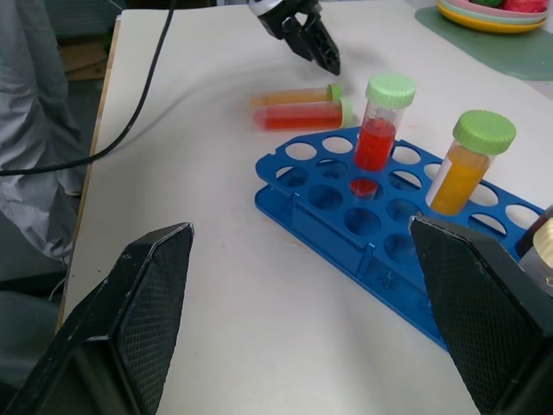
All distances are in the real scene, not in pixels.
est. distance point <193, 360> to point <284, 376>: 6 centimeters.
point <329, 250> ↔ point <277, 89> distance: 27 centimeters.
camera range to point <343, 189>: 27 centimeters.
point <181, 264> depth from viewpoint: 9 centimeters.
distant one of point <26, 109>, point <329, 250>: Point <26, 109>.
